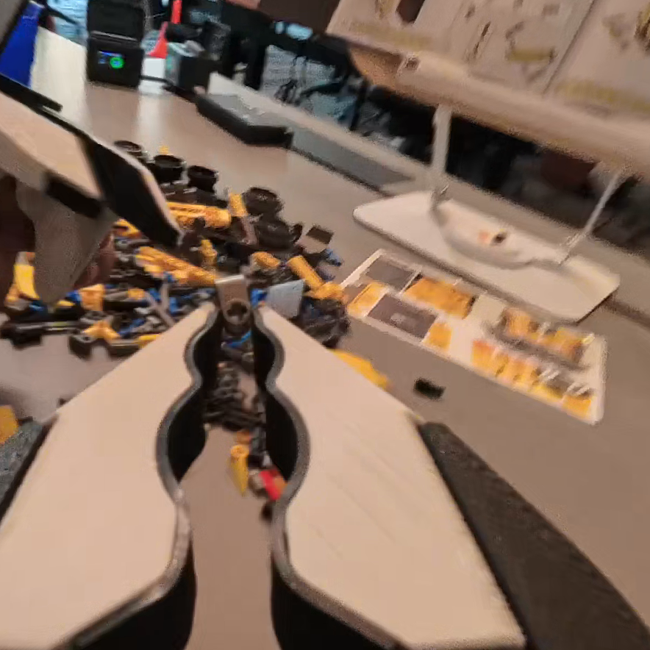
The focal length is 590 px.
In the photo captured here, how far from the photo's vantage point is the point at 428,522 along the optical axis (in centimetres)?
8.0

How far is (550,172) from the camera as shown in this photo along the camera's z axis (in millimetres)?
3953

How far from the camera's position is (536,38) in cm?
46.3

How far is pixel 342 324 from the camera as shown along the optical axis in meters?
0.394

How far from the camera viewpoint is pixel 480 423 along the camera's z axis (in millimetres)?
354

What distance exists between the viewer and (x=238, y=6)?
239.4 cm

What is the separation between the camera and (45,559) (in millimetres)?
67

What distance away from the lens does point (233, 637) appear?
0.194m
